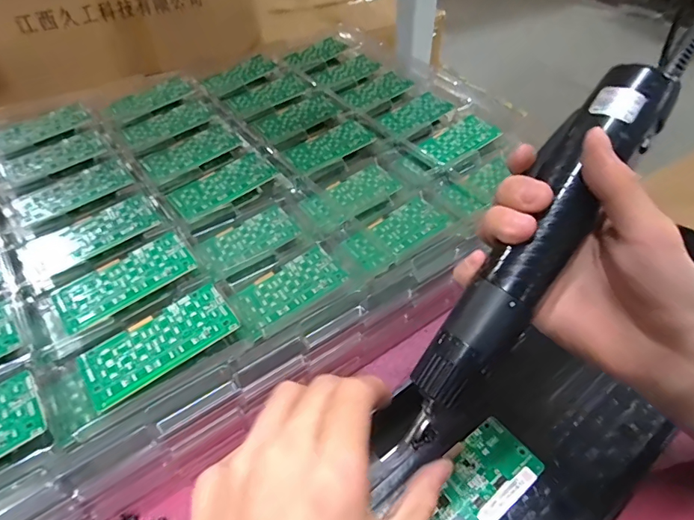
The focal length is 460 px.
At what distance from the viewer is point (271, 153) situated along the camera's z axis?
472mm

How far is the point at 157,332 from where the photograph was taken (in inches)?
12.53

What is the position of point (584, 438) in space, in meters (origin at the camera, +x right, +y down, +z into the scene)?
(0.173, 0.130, 0.321)

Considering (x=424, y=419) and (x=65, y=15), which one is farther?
(x=65, y=15)

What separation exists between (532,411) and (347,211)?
23.0 cm

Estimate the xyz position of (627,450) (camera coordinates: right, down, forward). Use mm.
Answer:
(201, 137, 315)

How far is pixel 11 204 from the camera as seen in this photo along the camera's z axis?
0.42m

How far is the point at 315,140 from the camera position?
49.1 cm

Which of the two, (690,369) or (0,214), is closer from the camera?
(690,369)

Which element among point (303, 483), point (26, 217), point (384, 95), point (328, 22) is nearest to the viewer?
point (303, 483)

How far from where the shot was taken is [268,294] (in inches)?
14.18

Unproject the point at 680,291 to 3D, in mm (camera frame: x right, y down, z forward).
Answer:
(151, 14, 198)

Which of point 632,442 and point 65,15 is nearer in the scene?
point 632,442

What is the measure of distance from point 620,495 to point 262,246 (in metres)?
0.32

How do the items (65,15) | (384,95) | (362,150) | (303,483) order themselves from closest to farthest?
1. (303,483)
2. (362,150)
3. (384,95)
4. (65,15)

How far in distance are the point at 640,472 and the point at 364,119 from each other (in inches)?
16.24

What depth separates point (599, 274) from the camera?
23.3cm

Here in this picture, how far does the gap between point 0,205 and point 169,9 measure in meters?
0.68

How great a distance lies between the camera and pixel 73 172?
1.478ft

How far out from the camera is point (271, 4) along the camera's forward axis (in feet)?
5.32

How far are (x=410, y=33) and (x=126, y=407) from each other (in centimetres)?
58.2

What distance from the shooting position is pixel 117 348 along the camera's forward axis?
31.3 cm

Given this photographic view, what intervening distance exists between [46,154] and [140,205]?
0.452 feet
